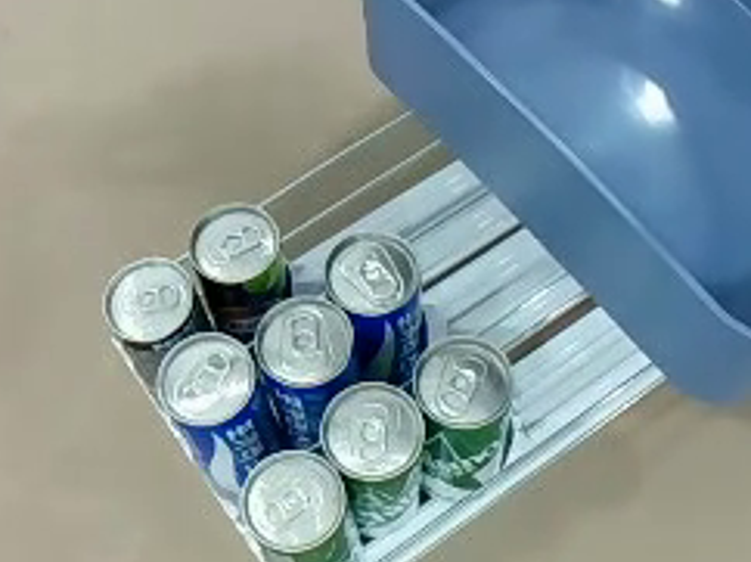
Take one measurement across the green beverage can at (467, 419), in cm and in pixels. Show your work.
True size ≈ 4.2 cm
Opposite edges: (426, 419), (510, 419)
Size in the image = 510 − 426 = 84 px
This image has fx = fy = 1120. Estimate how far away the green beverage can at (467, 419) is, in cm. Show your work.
Distance from the camera = focal length × true size ÷ size in the image = 1120 × 4.2 ÷ 84 = 56.0 cm
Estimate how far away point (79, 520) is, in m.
0.681
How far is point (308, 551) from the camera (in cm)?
54.1
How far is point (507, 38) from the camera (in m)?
0.547
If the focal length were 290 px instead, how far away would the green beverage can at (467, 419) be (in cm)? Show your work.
Distance from the camera = focal length × true size ÷ size in the image = 290 × 4.2 ÷ 84 = 14.5 cm
